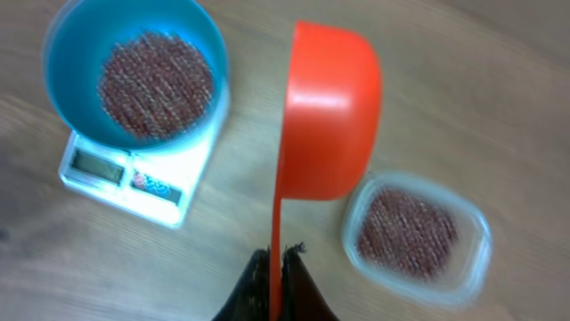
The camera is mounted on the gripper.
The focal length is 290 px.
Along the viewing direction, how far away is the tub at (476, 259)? 325 mm
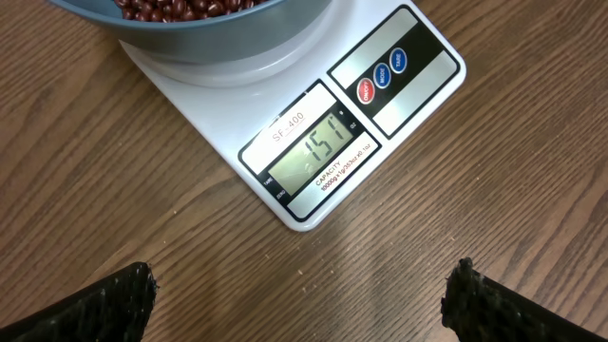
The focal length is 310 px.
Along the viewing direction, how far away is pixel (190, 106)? 178 mm
